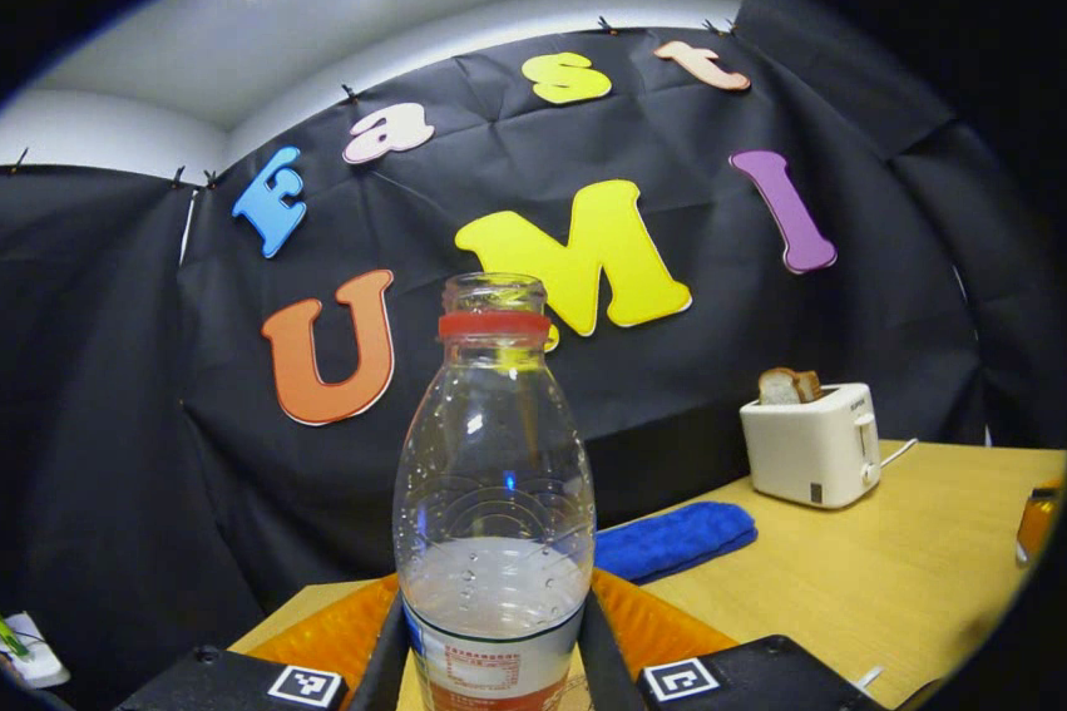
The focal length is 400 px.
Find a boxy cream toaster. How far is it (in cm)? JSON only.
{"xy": [813, 439], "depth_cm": 37.3}
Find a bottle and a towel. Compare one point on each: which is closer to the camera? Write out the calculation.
Bottle: at (494, 514), depth ~ 9.2 cm
Towel: at (667, 542), depth ~ 41.9 cm
Depths: 9.2 < 41.9
Closer: bottle
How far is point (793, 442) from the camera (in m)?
0.41
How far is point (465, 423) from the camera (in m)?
0.10
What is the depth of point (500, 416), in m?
0.10
